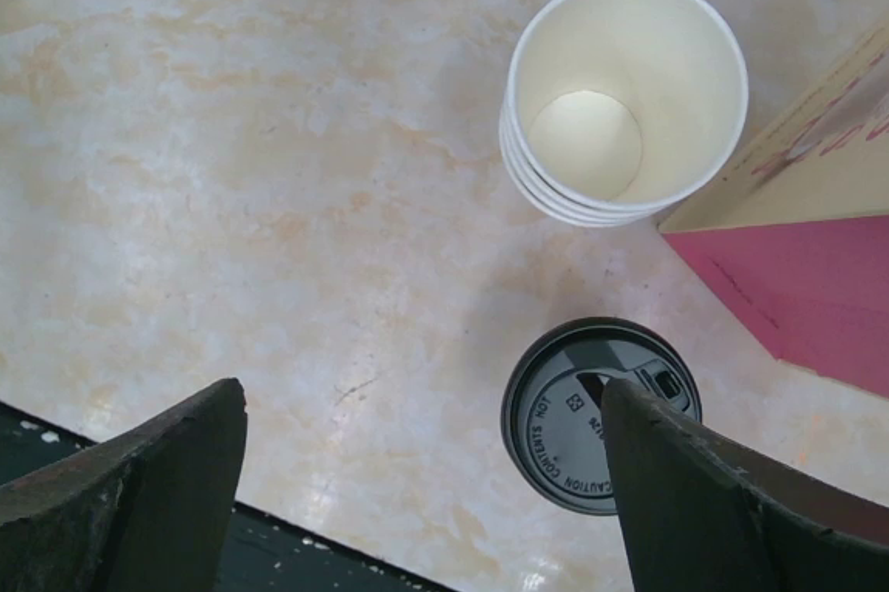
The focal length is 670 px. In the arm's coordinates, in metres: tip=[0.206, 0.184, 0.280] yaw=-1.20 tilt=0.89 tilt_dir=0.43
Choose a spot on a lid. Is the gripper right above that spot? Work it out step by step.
Lid: at (597, 350)
Going straight down, the gripper lands at: (464, 336)
Offset right in the picture ~ 0.062 m
Offset up in the picture ~ -0.001 m
Picture right, in the arm's axes = (cos(yaw), sin(yaw)) = (cos(-1.20), sin(-1.20)) = (0.362, -0.932)
Picture up, in the arm's axes = (-sin(yaw), cos(yaw)) = (0.932, 0.362)
Move = offset right * picture right + offset up * picture up = 0.062 * (0.362, -0.932) + (-0.001) * (0.932, 0.362) = (0.022, -0.058) m
Goal = tip + move = (0.206, 0.184) + (0.022, -0.058) = (0.228, 0.126) m
Distance to move = sqrt(0.022**2 + (-0.058)**2) = 0.062 m
Lined up (within 0.02 m)? 0.062 >= 0.02, so no
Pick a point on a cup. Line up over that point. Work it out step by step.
Cup: at (625, 91)
Going straight down, the gripper lands at: (464, 336)
Offset right in the picture ~ 0.084 m
Offset up in the picture ~ 0.127 m
Picture right, in the arm's axes = (cos(yaw), sin(yaw)) = (cos(-1.20), sin(-1.20)) = (0.362, -0.932)
Picture up, in the arm's axes = (-sin(yaw), cos(yaw)) = (0.932, 0.362)
Move = offset right * picture right + offset up * picture up = 0.084 * (0.362, -0.932) + 0.127 * (0.932, 0.362) = (0.149, -0.032) m
Goal = tip + move = (0.206, 0.184) + (0.149, -0.032) = (0.355, 0.152) m
Distance to move = sqrt(0.149**2 + (-0.032)**2) = 0.152 m
Lined up before the move (within 0.02 m)? 0.152 >= 0.02, so no
